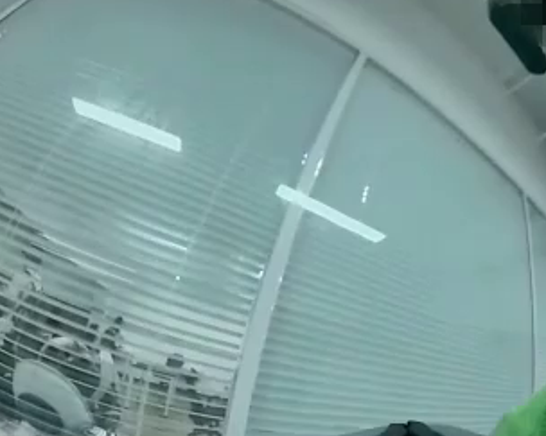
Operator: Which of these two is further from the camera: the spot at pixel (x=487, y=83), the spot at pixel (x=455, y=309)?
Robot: the spot at pixel (x=487, y=83)
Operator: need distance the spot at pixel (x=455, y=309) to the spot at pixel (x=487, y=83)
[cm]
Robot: approximately 162.2 centimeters
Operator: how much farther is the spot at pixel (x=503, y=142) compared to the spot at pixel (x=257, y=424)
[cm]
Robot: approximately 69.6 centimeters
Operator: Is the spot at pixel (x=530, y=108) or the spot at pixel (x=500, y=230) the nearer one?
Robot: the spot at pixel (x=500, y=230)
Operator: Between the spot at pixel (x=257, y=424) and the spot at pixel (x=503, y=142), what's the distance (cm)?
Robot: approximately 167.2 centimeters
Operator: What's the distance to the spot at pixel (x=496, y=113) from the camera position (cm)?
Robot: approximately 124.7 centimeters
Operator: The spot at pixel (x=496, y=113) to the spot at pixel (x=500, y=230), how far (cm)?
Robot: approximately 87.4 centimeters
